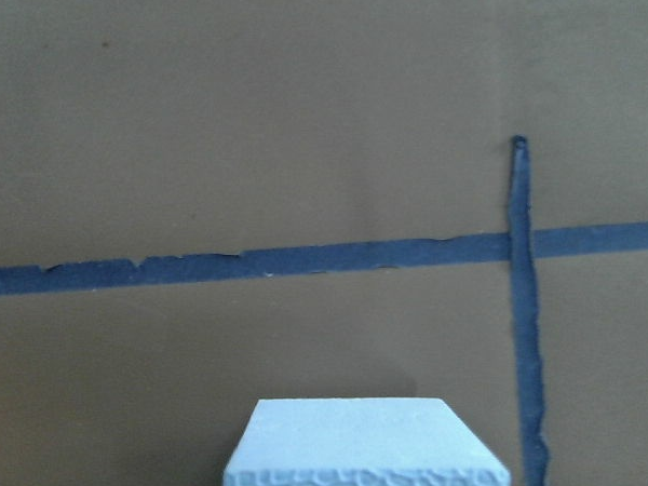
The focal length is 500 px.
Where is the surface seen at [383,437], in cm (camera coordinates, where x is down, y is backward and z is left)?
(5.1, -13.2, -1.6)

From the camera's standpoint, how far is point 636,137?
180 millimetres

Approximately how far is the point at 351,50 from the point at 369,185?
49 mm

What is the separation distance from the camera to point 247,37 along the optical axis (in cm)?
18.0

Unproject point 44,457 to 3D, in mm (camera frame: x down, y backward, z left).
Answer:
(73, -170, 95)

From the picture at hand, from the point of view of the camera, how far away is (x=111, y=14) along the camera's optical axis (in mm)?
179

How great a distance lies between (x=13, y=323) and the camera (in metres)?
0.173

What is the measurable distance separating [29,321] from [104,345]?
27mm

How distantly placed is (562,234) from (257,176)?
109 millimetres

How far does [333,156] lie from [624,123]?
0.345 feet

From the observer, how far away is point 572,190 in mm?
179

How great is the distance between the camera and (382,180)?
0.178 m

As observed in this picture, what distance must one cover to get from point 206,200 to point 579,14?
0.150 meters

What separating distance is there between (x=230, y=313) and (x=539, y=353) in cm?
10.8

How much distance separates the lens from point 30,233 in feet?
0.573

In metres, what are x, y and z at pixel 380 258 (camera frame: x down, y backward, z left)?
(0.005, -0.176, -0.020)

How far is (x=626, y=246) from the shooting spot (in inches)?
7.00

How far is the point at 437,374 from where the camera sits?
17.4 centimetres
